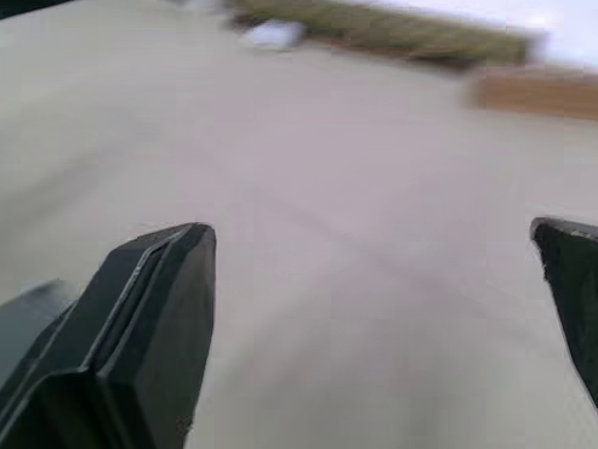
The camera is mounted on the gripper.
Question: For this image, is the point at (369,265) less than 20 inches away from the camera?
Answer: Yes

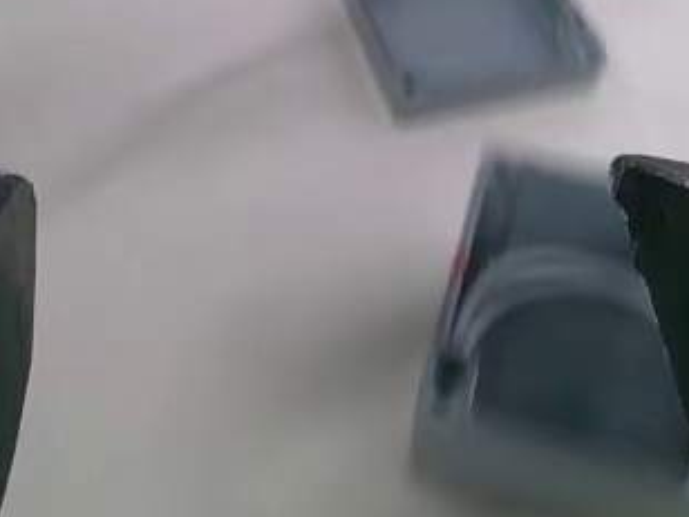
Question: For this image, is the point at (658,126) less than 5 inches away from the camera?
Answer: No

